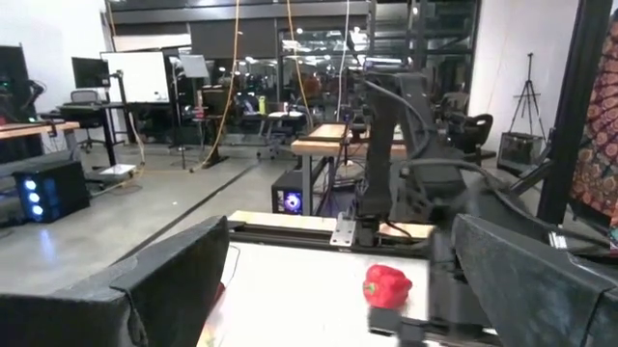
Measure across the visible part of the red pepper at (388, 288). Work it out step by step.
Real size ≈ 7.4 cm
Endpoints: (365, 281), (408, 295)
Apparent size = √((408 - 365)² + (295 - 281)²) = 45 px
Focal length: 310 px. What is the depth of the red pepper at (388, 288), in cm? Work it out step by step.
Distance from the camera = focal length · real size / apparent size = 310 · 7.4 / 45 = 51.0 cm
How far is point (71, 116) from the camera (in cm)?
317.5
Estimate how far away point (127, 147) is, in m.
4.989
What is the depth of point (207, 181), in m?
3.772
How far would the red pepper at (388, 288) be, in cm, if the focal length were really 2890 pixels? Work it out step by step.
Distance from the camera = focal length · real size / apparent size = 2890 · 7.4 / 45 = 475.2 cm
